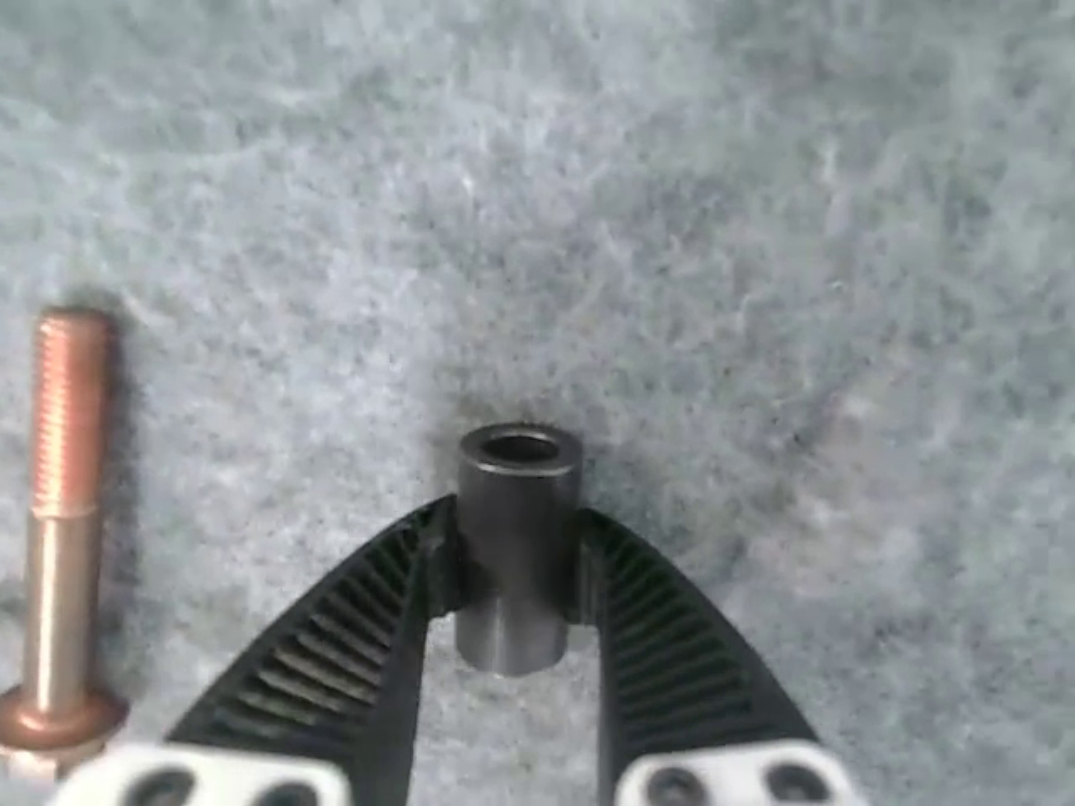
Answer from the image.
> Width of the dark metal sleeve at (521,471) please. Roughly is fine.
Around 17 millimeters, I'd say.
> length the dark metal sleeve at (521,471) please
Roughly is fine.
around 38 millimeters
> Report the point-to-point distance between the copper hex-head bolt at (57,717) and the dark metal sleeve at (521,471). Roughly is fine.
About 88 millimeters.
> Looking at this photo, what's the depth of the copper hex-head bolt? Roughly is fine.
About 124 millimeters.
